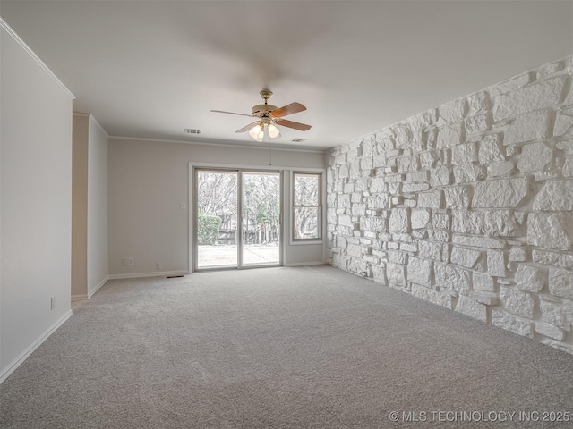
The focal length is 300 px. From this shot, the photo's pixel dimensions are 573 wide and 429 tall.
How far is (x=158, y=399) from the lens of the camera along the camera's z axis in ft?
6.17

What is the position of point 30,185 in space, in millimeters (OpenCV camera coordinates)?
(-2098, -239, 2467)

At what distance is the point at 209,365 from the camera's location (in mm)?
2295

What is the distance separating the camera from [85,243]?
3957 mm

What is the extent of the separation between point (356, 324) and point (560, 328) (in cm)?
168

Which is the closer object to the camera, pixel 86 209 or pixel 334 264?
pixel 86 209

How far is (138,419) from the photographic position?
5.55 ft

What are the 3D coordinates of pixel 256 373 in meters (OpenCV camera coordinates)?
(-0.22, 1.15, 2.18)

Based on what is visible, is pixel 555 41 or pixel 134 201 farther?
pixel 134 201

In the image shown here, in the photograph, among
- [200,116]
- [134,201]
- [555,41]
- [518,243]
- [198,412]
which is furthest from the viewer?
[134,201]

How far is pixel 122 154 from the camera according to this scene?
17.1ft

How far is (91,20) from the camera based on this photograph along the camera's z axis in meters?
2.05

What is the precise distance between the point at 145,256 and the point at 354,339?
4.08 meters

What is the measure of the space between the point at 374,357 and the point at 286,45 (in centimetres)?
258

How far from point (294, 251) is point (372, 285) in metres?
2.03

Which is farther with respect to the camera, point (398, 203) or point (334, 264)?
point (334, 264)

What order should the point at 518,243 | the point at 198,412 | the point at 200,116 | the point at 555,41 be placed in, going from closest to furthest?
the point at 198,412, the point at 555,41, the point at 518,243, the point at 200,116

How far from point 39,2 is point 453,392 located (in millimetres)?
3623

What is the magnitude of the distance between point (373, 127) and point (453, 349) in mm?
3285

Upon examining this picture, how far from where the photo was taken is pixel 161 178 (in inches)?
214

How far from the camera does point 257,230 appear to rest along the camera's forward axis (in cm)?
616

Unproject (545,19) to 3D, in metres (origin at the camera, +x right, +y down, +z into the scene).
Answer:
(1.76, -1.33, 2.04)

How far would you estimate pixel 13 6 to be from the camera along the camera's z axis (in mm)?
1917
